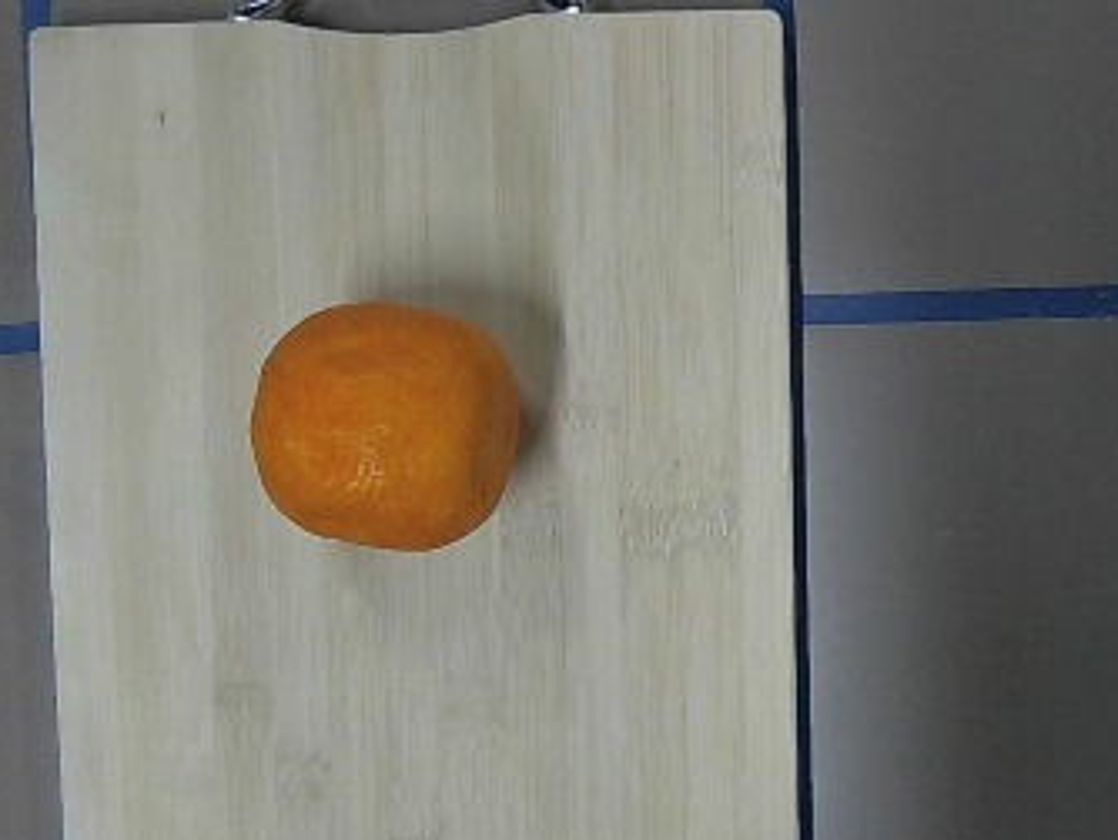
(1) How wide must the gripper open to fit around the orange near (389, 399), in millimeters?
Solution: Something like 75 mm.
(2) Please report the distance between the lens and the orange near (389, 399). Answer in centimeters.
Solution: Around 43 cm.
